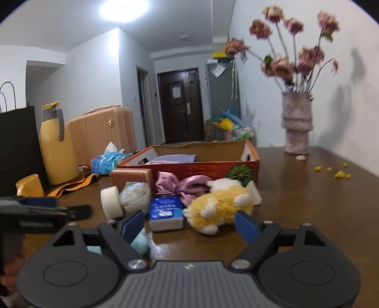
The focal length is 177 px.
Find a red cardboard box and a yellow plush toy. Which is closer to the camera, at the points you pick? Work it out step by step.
Red cardboard box: pixel (254, 163), depth: about 33.7 cm
Yellow plush toy: pixel (217, 208), depth: about 24.1 cm
Comparison: 24.1 < 33.7
Closer to the camera: yellow plush toy
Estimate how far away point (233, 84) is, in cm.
278.5
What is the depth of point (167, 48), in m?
3.754
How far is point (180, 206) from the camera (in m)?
0.296
